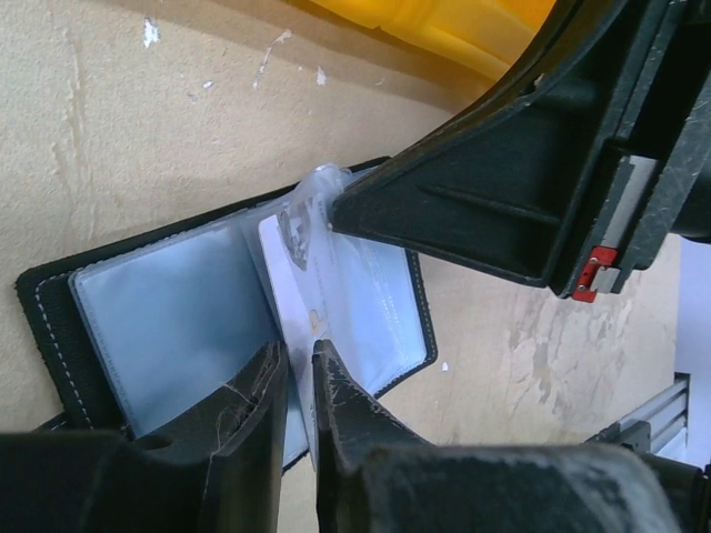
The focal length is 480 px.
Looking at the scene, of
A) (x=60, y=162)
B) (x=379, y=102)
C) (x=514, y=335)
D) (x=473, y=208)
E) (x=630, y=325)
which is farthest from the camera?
(x=630, y=325)

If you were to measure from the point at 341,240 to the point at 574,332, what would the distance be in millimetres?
287

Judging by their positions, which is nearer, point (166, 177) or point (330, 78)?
point (166, 177)

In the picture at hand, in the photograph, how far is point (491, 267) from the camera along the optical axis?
0.173m

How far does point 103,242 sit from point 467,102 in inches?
8.28

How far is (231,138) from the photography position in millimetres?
167

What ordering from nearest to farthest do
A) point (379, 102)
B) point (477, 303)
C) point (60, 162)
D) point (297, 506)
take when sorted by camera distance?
point (60, 162) < point (297, 506) < point (379, 102) < point (477, 303)

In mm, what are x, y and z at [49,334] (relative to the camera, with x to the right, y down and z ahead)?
(-82, 18, 122)

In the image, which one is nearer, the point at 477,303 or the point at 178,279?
the point at 178,279

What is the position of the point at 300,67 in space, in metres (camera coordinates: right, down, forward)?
(-0.022, -0.079, 0.188)

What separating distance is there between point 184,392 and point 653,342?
1.891 feet

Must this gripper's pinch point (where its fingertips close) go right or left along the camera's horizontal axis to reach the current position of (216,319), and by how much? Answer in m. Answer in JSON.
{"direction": "left", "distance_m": 0.029}

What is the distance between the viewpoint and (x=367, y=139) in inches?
8.51

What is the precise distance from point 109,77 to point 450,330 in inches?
8.01

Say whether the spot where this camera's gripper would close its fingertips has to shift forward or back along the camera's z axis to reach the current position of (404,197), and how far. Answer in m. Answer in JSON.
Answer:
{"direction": "forward", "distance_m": 0.026}

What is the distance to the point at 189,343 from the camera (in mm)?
149

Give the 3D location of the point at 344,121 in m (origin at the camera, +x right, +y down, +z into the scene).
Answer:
(-0.005, -0.062, 0.206)

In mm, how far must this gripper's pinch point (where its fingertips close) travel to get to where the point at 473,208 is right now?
80

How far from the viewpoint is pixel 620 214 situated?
150mm

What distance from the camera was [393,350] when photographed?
0.710 feet

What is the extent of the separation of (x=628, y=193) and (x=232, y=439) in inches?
5.29

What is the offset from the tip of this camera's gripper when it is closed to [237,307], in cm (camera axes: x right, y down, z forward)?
(-2.3, -1.2, 1.5)

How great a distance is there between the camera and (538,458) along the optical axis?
0.033m

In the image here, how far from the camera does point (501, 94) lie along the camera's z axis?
6.48 inches

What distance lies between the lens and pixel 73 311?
4.92 inches

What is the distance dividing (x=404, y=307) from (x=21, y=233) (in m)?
0.154
